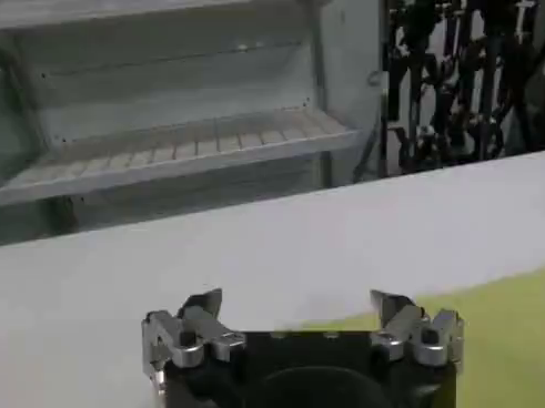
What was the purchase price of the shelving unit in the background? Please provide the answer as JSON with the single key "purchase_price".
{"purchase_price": "cannot be determined from the photo"}
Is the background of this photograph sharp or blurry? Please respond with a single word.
Blurry
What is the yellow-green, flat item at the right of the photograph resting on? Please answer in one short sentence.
It is resting on the white surface.
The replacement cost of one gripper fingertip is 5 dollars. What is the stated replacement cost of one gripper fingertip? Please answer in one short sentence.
The stated replacement cost of one gripper fingertip is 5 dollars.
How far back from the lens is the spot at pixel (51, 206)? Tell me briefly.
118.5cm or so.
